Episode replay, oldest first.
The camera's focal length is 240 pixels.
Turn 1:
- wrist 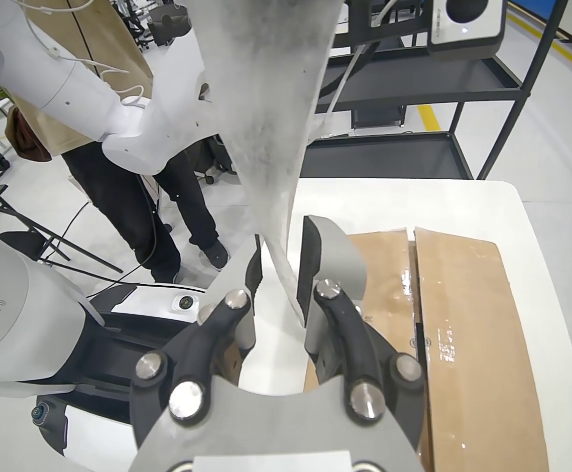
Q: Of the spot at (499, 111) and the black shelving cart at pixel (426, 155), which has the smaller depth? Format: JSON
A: {"estimate": "black shelving cart at pixel (426, 155)"}
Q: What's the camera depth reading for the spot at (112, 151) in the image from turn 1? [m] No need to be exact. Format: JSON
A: {"estimate_m": 0.41}
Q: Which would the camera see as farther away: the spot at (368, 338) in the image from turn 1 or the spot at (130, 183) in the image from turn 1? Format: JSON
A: {"estimate": "spot at (130, 183) in the image from turn 1"}
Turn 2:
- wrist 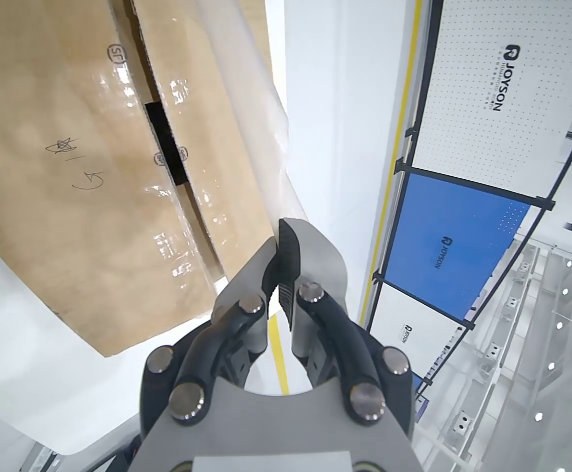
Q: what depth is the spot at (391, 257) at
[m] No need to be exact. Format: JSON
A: {"estimate_m": 2.81}
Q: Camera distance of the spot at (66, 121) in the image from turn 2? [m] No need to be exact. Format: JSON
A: {"estimate_m": 0.13}
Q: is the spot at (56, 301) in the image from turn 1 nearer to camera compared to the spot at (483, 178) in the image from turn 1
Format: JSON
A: {"estimate": true}
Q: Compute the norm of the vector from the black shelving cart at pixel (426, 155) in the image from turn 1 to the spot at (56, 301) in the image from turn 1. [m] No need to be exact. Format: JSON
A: {"estimate_m": 1.21}
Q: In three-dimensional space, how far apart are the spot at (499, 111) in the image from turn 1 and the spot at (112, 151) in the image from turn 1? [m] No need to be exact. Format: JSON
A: {"estimate_m": 2.46}
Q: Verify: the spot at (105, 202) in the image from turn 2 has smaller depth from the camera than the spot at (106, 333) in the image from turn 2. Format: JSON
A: {"estimate": true}
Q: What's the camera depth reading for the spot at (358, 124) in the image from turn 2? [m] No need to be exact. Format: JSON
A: {"estimate_m": 1.58}
